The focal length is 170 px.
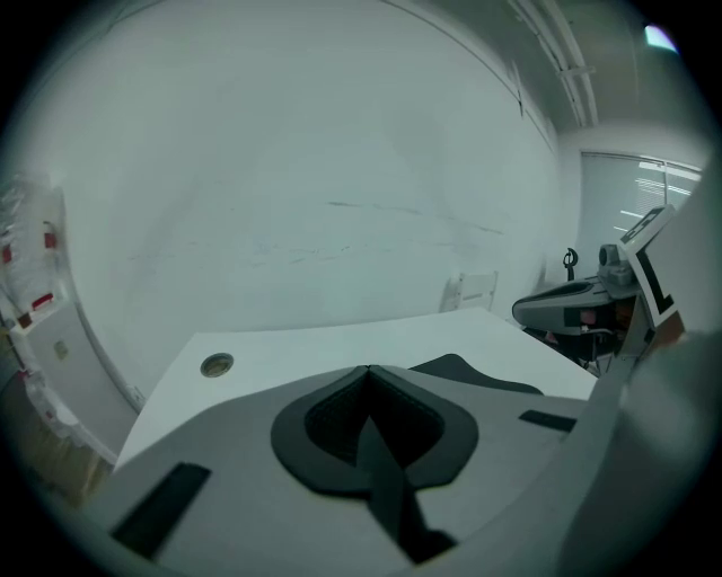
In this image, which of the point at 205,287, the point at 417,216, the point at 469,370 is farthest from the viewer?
the point at 417,216

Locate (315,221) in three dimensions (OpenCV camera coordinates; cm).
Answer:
(-12.9, -17.9, 44.5)

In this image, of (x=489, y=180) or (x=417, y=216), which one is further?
(x=489, y=180)

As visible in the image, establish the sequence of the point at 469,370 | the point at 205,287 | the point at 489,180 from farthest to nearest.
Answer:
the point at 489,180
the point at 205,287
the point at 469,370

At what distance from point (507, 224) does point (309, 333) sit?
3.801 ft

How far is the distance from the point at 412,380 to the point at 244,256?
1.589 feet

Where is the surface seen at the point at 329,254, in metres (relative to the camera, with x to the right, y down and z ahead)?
(-0.095, -0.095, 0.492)

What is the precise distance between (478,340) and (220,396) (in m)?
0.567

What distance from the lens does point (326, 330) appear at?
40.1 cm

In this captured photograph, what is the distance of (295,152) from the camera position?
0.358 m

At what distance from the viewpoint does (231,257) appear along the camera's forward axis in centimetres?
38.7

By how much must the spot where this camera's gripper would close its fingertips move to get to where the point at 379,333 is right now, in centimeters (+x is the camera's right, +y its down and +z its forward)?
(3.5, 6.2, 29.9)

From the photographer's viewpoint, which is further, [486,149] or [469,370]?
[486,149]

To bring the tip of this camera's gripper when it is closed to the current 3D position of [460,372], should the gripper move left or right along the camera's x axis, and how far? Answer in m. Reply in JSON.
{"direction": "right", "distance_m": 0.186}

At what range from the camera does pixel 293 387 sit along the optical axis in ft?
0.250

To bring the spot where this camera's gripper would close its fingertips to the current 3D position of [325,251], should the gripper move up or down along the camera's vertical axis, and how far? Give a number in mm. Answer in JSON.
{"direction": "up", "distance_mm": 154}

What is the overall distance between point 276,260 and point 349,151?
37.0 centimetres

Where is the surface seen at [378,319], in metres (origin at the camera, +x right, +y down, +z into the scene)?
(0.062, 0.128, 0.640)

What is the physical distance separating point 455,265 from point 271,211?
0.740m

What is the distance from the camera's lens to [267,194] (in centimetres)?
37.3

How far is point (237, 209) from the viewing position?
0.355 metres

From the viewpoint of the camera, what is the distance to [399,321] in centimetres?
46.4

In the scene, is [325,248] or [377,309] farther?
[377,309]

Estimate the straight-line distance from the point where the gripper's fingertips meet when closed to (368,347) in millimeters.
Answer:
258

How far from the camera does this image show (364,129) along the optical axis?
1.293ft

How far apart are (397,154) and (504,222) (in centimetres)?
78.1

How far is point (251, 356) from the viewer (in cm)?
28.7
